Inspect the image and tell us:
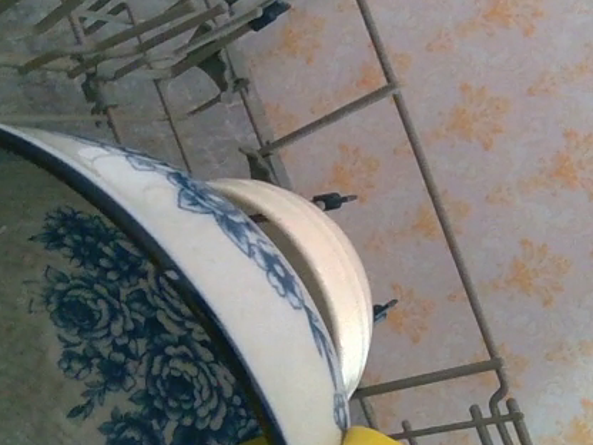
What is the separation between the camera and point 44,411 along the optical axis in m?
0.136

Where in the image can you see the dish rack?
[405, 126]

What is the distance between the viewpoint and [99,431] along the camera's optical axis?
5.31 inches

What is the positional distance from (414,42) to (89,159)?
46.6cm

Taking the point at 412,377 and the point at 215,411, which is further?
the point at 412,377

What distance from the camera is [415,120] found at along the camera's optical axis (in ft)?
1.644

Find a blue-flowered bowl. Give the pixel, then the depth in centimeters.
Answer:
(49, 325), 13.2 centimeters

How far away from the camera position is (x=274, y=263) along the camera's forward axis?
86mm

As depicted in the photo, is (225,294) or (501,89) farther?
(501,89)

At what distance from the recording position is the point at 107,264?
12.1 cm

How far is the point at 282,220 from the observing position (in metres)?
0.195

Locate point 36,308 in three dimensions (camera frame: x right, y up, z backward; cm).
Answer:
(-6.0, -2.0, -13.0)

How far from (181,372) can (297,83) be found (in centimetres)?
46.5

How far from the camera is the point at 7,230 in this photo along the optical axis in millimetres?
117

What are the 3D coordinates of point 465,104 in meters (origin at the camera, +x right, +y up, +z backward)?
(0.146, 0.101, -0.478)

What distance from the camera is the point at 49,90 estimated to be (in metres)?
0.311

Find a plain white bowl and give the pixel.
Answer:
(312, 254)

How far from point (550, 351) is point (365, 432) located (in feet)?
1.411

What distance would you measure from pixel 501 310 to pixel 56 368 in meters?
0.418

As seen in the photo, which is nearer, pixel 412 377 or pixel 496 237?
pixel 496 237
